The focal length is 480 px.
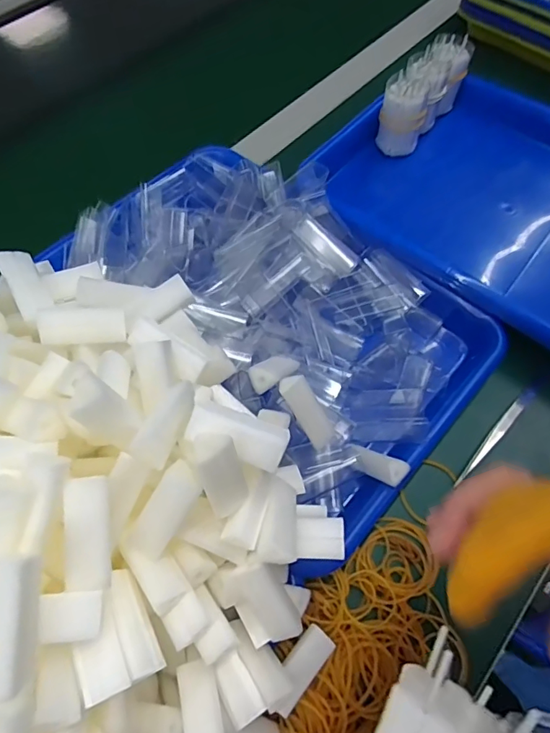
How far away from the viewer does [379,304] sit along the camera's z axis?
0.390 meters

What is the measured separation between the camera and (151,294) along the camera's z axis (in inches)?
11.53

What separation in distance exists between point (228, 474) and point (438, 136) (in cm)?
47.6

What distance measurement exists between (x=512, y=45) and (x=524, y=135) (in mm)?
188

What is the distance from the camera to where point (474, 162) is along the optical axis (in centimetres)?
52.5

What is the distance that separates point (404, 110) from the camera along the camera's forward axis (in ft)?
1.433

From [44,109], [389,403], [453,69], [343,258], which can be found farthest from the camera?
[44,109]

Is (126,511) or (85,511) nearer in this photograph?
(85,511)

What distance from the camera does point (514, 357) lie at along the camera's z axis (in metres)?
0.398

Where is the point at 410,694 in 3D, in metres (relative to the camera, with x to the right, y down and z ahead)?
(0.045, 0.109, 0.160)

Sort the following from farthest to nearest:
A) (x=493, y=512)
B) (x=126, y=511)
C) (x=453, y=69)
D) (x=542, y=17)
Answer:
1. (x=542, y=17)
2. (x=453, y=69)
3. (x=126, y=511)
4. (x=493, y=512)

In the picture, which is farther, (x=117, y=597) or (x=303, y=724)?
(x=303, y=724)

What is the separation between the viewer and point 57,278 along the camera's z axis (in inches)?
11.43

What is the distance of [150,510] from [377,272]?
264 millimetres

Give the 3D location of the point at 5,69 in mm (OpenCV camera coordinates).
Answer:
(-926, -1022, 1657)

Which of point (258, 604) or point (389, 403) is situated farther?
point (389, 403)

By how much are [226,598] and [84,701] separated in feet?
0.248

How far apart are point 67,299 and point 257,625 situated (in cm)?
21.1

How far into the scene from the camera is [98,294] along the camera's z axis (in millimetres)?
286

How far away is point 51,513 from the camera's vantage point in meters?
0.196

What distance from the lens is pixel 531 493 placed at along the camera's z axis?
0.640 feet

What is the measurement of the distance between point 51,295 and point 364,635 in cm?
27.3

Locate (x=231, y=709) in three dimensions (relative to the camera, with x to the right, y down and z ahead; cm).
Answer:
(-2.2, 16.9, 23.8)
